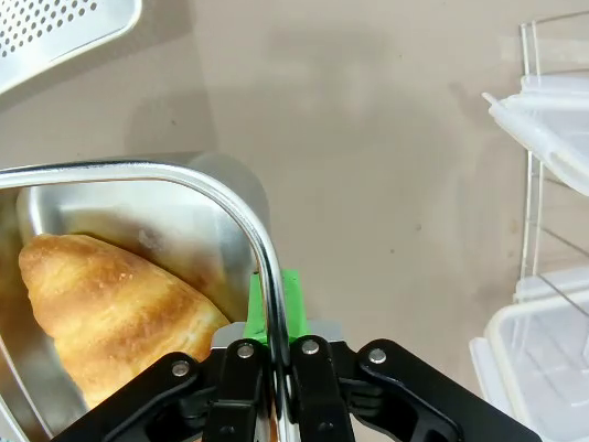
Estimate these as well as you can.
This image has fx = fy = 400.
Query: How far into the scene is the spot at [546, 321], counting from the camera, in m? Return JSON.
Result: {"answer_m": 0.299}
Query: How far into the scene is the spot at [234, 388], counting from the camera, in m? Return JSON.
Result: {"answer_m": 0.090}
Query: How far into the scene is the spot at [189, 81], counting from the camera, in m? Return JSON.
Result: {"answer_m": 0.270}
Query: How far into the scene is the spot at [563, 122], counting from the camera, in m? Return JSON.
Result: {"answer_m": 0.250}
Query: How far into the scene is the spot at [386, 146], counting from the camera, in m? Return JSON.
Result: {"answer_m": 0.273}
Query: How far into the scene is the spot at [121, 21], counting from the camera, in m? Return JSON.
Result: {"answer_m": 0.257}
